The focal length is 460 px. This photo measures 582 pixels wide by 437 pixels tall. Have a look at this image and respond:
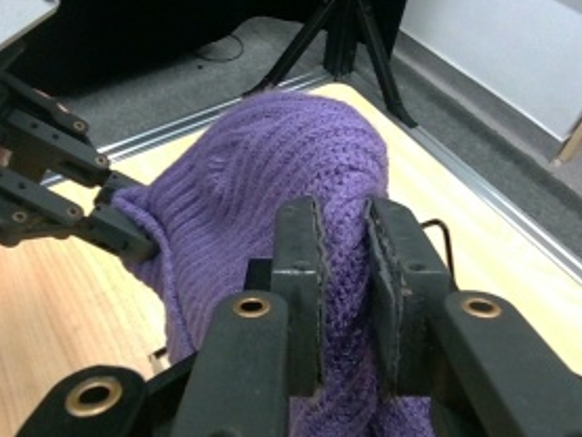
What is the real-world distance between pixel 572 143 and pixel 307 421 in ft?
4.942

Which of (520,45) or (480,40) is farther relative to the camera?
(480,40)

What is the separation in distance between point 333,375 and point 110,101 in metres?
1.555

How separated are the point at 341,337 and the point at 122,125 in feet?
4.751

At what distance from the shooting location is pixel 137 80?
1.545m

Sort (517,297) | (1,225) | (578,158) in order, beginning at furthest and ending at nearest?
(578,158)
(517,297)
(1,225)

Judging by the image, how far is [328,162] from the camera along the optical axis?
121 millimetres

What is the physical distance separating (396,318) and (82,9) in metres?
1.432

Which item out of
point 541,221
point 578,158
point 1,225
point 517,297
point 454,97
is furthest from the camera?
point 454,97

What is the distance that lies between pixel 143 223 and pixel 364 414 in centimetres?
15.9

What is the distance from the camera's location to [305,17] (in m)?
1.639

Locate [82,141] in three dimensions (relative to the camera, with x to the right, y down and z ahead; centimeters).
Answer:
(-10.7, -4.0, 23.5)

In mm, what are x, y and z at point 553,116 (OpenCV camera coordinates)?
(782, -304, 1325)

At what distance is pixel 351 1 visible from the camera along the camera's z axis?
1.376 m

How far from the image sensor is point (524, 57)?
1.317 metres

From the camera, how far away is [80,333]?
375 mm

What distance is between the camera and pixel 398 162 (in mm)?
510

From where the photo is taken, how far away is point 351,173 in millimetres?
119

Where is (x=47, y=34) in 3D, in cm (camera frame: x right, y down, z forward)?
(-66.1, -50.0, 123.3)

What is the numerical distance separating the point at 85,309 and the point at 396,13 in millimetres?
1294

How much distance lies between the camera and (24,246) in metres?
0.422

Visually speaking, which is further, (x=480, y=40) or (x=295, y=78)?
(x=295, y=78)

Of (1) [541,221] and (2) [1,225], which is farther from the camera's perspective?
(1) [541,221]
